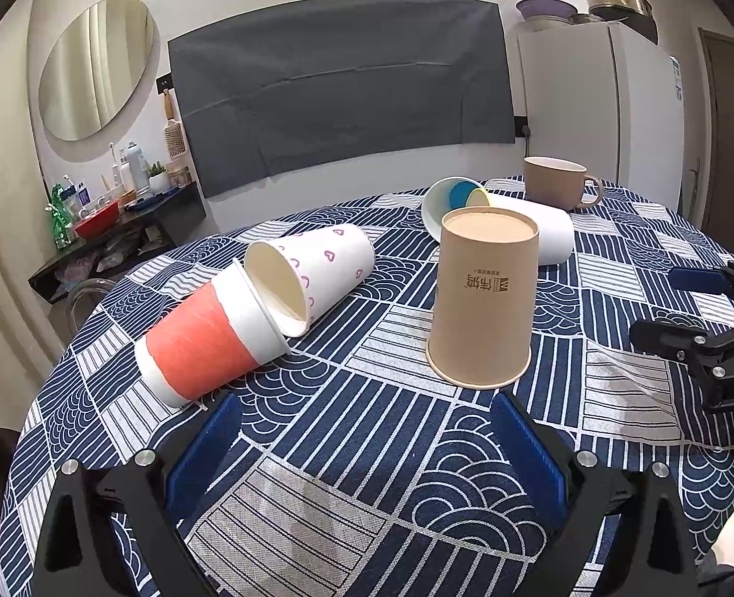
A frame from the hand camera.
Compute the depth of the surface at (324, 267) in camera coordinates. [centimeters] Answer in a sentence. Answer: The z-distance from the camera to the surface at (324, 267) is 21.4 cm.
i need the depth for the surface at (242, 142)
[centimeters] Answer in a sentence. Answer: The camera is separated from the surface at (242, 142) by 85.9 cm.
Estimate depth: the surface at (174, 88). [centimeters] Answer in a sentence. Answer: Seen from the camera, the surface at (174, 88) lies at a depth of 69.5 cm.
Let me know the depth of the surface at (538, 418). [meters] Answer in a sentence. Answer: The range from the camera to the surface at (538, 418) is 0.141 m.
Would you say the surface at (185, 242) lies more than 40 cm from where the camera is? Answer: yes
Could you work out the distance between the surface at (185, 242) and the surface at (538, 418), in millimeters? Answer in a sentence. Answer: Going straight from the surface at (185, 242) to the surface at (538, 418) covers 908 mm.
